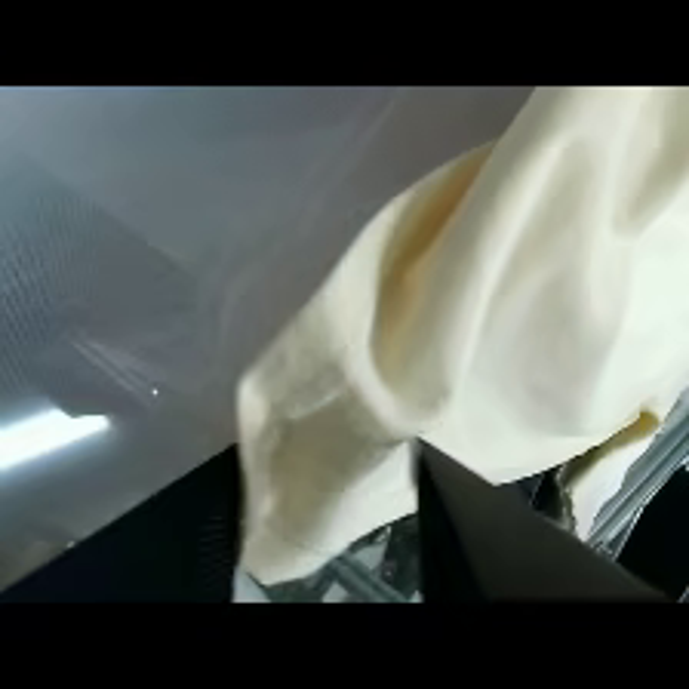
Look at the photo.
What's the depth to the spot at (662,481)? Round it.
The spot at (662,481) sits about 0.76 metres away.
